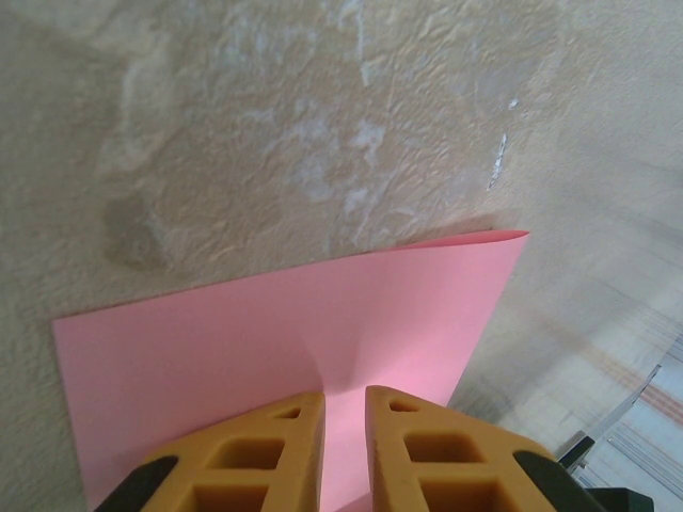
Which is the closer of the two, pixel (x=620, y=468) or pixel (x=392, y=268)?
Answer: pixel (x=392, y=268)
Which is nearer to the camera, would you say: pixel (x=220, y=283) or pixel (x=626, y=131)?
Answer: pixel (x=220, y=283)
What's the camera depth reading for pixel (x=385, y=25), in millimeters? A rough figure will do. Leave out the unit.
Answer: 55
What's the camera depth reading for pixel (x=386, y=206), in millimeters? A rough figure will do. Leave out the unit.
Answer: 73
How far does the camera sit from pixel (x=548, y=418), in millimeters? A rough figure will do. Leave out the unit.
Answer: 274
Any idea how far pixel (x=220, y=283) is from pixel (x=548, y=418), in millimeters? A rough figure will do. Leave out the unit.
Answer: 285
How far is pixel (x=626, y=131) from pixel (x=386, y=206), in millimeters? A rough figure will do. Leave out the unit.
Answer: 90
